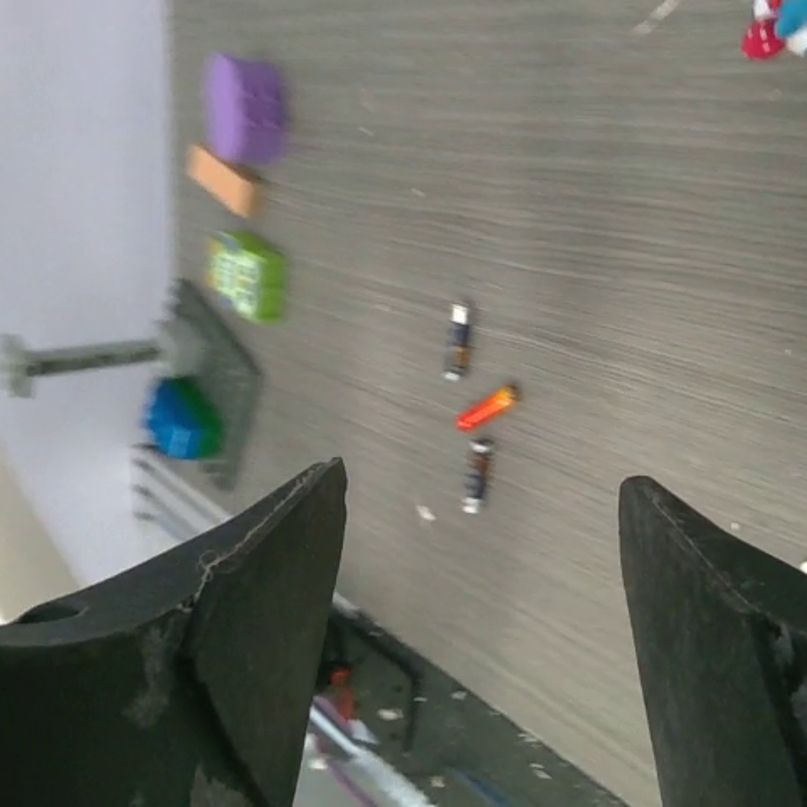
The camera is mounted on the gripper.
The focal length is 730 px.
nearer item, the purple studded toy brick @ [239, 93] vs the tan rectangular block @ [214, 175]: purple studded toy brick
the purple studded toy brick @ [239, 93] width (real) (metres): 0.052
